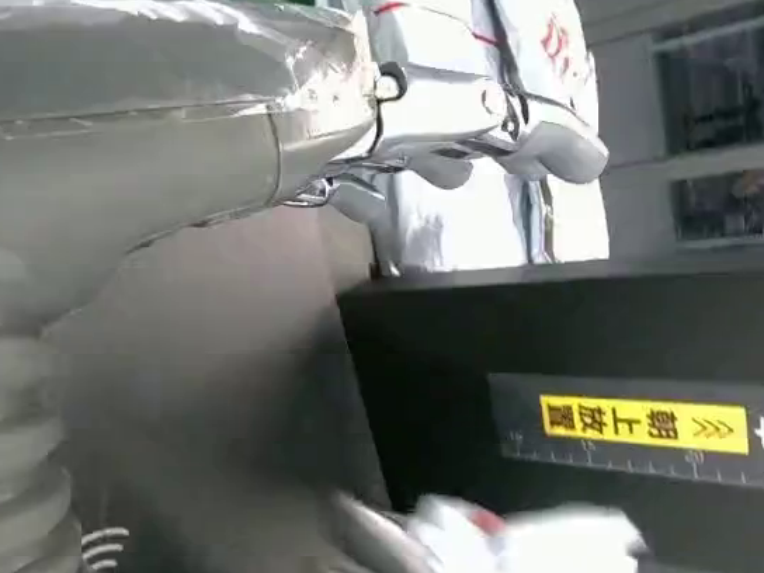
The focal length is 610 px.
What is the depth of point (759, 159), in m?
2.220
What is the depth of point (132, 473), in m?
0.239
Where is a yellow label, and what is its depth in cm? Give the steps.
Location: (641, 422)
Edge pixels: (542, 413), (747, 430)
Span in the image = √((747 - 542)² + (430 - 413)²) = 206 px
Physical span ≈ 8.5 cm
Distance = focal length · physical span / span in the image = 610 · 8.5 / 206 = 25.2 cm
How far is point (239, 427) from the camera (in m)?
0.280
